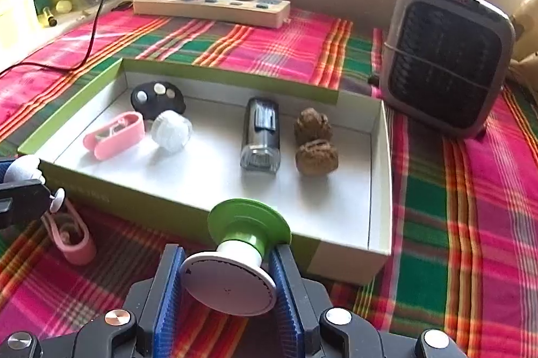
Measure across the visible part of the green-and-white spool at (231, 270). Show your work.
True span: about 4.2 cm
Endpoints: (221, 312), (249, 199)
Apparent span = sqrt((249 - 221)^2 + (312 - 199)^2) = 116 px
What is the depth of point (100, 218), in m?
0.21
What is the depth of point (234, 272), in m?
0.10
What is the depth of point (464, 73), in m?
0.22
